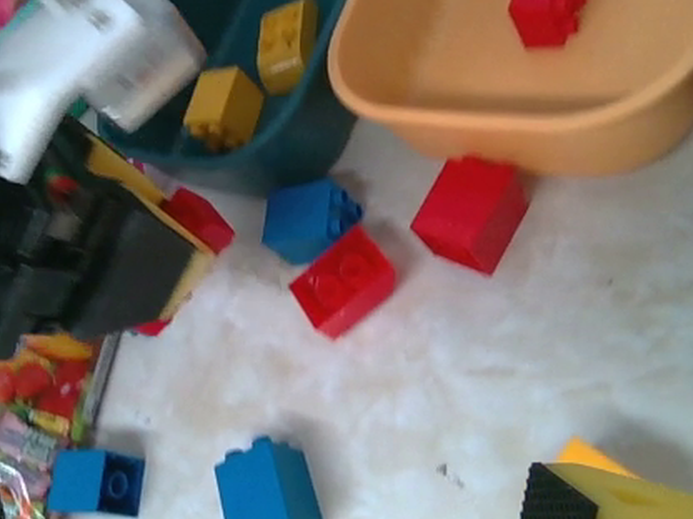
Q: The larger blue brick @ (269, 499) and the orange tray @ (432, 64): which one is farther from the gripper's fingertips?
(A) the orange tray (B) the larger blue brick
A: A
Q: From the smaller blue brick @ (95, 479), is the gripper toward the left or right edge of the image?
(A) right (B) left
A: A
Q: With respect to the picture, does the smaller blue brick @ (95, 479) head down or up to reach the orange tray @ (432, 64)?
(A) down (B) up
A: B
